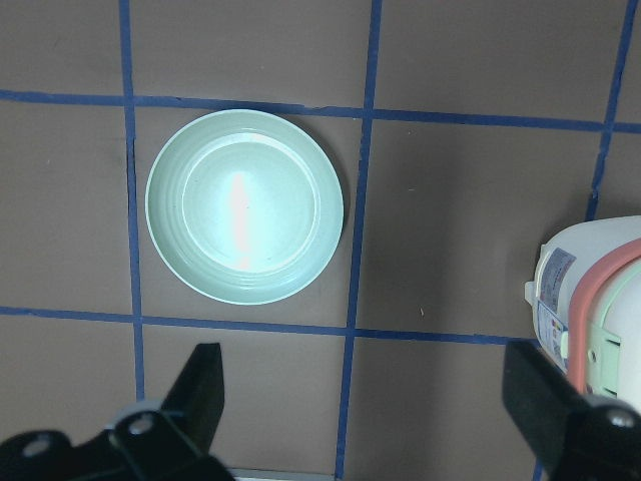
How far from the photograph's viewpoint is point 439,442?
1.764ft

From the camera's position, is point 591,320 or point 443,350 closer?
point 591,320

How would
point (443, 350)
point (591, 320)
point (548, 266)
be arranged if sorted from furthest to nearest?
point (443, 350) > point (548, 266) > point (591, 320)

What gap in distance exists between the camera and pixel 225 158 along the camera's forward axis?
1.575 ft

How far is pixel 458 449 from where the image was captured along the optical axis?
21.21 inches

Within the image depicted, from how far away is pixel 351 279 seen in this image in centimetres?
50.4

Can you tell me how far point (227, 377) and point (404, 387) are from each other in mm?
201

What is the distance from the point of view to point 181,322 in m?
0.519

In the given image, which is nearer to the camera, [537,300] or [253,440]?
[537,300]

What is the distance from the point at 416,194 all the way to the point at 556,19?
0.708 ft

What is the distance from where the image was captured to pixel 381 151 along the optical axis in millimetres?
478

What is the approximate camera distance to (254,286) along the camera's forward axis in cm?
50.3

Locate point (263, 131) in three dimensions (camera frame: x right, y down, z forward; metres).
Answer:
(-0.062, -0.110, 0.473)

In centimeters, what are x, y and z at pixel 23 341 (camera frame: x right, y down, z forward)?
(-34.5, 11.6, 52.8)

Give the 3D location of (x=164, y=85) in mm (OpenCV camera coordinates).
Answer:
(-163, -157, 471)

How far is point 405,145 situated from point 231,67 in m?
0.192

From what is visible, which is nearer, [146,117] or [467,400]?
[146,117]

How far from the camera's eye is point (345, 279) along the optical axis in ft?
1.656

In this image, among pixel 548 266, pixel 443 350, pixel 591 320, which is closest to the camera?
pixel 591 320

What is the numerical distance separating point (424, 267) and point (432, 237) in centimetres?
3.3

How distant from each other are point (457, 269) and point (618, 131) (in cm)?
21.2

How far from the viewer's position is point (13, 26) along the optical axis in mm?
464

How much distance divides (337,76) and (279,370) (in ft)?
1.064
